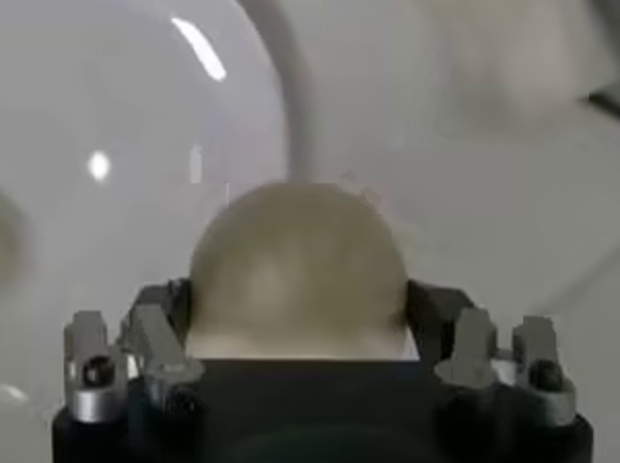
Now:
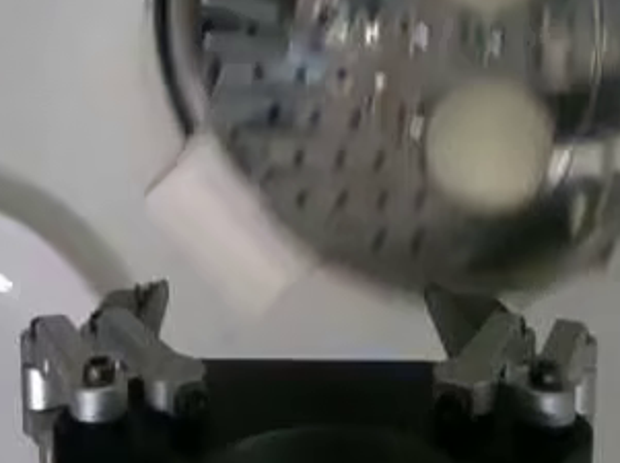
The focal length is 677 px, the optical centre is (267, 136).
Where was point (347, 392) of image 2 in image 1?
on the gripper
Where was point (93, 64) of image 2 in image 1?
out of view
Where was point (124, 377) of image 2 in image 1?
on the gripper
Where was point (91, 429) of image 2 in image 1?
on the gripper
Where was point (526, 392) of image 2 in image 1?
on the gripper
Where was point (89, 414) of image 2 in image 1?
on the gripper
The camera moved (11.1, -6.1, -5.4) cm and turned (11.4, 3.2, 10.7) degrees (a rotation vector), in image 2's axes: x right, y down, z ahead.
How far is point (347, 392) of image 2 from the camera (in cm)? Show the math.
Match in image 1: it moves with the camera, so can't triangulate
Estimated depth: about 15.3 cm
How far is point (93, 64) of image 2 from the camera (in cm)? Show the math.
Match in image 1: out of view, so can't triangulate
Estimated depth: about 48.6 cm
